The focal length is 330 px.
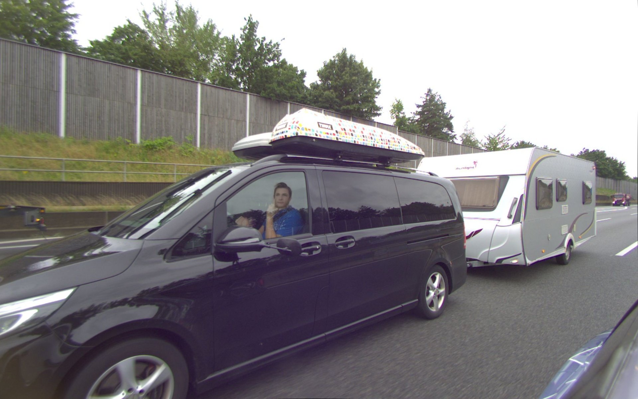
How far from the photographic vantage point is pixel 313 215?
2905mm

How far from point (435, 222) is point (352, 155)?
1.50 metres

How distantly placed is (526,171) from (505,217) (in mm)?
877

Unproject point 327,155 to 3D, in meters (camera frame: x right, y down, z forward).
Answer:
(0.15, -0.43, 3.71)

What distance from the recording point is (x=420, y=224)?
3.81m

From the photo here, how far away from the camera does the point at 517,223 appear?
229 inches

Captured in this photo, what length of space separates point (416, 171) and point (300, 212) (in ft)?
6.44

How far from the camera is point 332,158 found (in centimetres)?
341

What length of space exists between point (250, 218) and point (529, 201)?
17.2 ft

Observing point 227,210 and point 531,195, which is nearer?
point 227,210

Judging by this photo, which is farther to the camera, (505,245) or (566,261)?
(566,261)

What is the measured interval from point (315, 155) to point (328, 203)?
0.67 m

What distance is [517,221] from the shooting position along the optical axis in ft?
19.1

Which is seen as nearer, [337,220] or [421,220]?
[337,220]

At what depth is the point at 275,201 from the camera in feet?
9.58

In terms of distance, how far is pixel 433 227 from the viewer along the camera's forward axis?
408 cm

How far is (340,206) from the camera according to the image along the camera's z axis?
3.43 meters

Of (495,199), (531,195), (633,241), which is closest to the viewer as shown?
(531,195)

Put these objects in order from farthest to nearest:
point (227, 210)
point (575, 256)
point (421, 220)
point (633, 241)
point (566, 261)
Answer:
point (633, 241), point (575, 256), point (566, 261), point (421, 220), point (227, 210)

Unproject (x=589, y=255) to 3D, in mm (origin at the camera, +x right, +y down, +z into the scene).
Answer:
(7130, 1488, 8547)

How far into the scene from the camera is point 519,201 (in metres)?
5.86

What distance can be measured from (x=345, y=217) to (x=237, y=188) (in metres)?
1.42

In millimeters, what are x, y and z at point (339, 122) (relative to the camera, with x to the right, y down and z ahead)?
(253, -740, 3444)
